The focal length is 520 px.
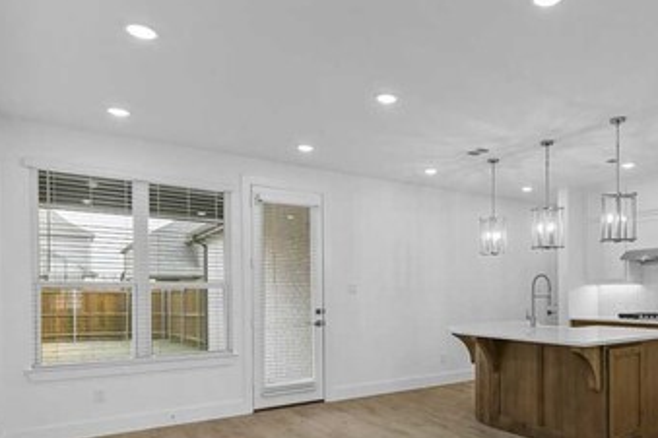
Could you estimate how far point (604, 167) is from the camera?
5.61m

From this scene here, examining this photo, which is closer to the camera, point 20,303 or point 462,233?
point 20,303

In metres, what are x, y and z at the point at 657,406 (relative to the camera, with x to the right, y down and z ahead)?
(2.65, 1.50, 3.61)

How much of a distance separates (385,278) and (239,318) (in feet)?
6.00

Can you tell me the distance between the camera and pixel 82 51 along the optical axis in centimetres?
359

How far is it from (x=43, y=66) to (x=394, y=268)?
3.94 meters

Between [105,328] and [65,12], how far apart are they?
9.37ft

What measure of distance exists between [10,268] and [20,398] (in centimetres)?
105

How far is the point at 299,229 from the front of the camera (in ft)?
19.8

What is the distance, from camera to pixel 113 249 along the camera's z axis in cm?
519

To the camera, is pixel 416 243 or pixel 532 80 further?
pixel 416 243

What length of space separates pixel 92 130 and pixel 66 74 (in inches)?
50.7

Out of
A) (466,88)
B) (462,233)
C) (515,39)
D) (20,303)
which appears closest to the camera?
(515,39)

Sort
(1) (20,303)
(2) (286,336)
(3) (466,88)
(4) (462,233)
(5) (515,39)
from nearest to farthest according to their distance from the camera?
(5) (515,39) < (3) (466,88) < (1) (20,303) < (2) (286,336) < (4) (462,233)

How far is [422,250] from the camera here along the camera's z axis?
668 cm

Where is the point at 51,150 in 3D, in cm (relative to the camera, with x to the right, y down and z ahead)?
(-220, -51, 507)

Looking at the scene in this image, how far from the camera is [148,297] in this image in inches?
206

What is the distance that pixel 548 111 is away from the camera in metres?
4.00

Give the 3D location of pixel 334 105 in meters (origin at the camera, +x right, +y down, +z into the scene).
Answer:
(0.10, -0.83, 4.19)

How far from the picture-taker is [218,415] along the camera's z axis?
526 cm

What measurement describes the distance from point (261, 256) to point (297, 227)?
1.84 feet

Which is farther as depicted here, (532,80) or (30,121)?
(30,121)

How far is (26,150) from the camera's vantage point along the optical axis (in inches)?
197
